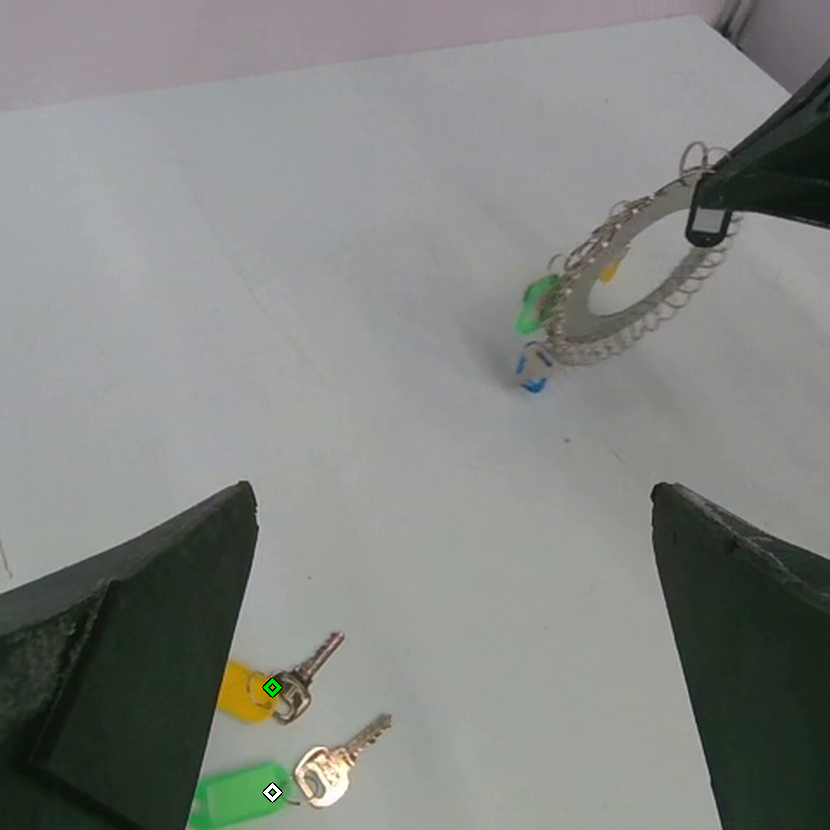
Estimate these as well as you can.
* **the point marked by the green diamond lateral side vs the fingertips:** left
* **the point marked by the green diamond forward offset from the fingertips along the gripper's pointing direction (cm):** 3.1
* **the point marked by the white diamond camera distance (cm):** 31.6
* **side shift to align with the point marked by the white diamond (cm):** left 8.6
